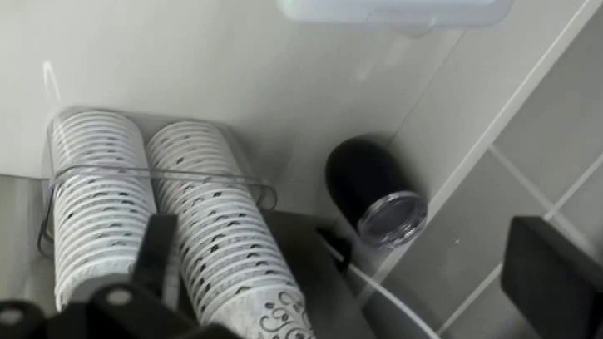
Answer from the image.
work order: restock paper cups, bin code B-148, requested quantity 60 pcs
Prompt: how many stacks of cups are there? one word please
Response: two

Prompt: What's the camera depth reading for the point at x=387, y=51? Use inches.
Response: approximately 25.9 in

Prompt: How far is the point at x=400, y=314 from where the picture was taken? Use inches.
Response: approximately 28.0 in

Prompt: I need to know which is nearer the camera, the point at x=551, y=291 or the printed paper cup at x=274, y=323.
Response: the point at x=551, y=291

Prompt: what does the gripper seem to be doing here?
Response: reaching for paper cups

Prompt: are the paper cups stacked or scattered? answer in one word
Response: stacked

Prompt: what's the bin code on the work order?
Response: bin code B-148

